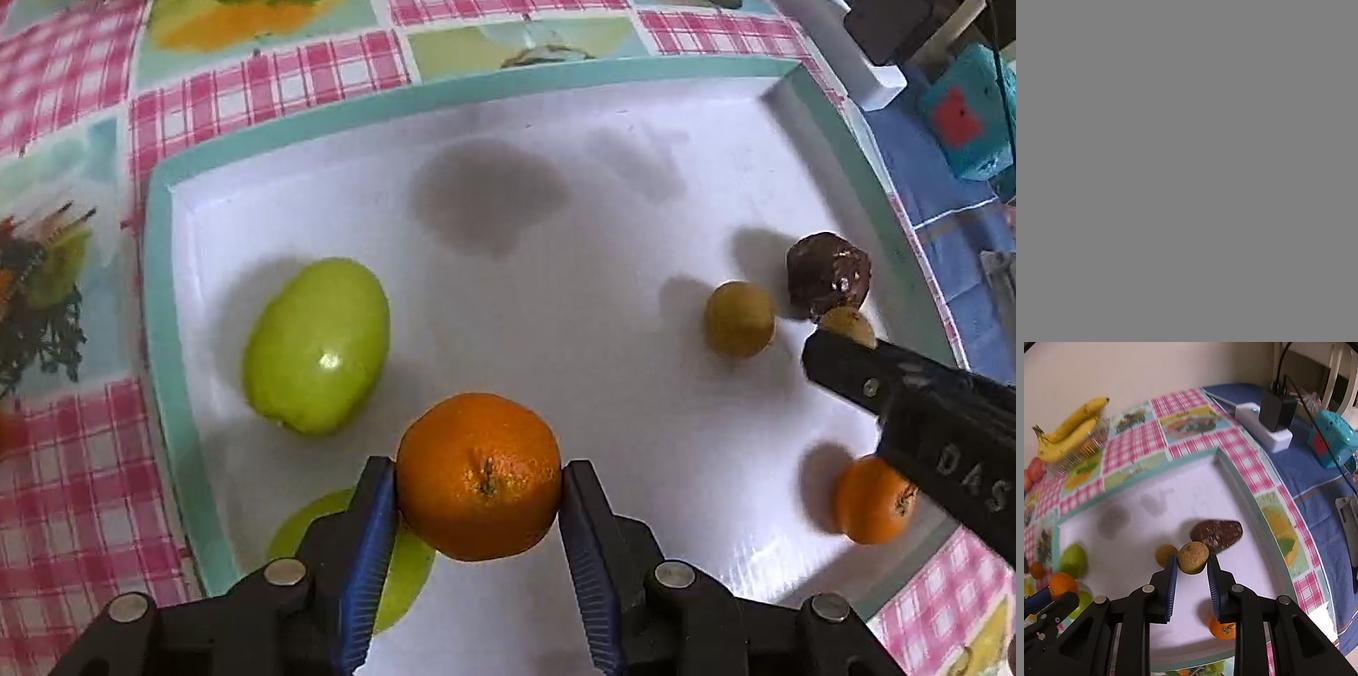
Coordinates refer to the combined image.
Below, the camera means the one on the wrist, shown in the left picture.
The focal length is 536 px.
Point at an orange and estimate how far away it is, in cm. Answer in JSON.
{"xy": [480, 475], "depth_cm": 10.0}
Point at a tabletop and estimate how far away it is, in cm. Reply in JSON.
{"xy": [54, 93], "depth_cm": 18.1}
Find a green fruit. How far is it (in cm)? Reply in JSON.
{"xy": [317, 355], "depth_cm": 13.0}
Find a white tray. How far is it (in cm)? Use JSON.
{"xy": [166, 259], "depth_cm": 15.0}
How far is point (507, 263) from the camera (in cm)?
18.3
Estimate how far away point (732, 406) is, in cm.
17.8
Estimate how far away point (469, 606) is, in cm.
14.8
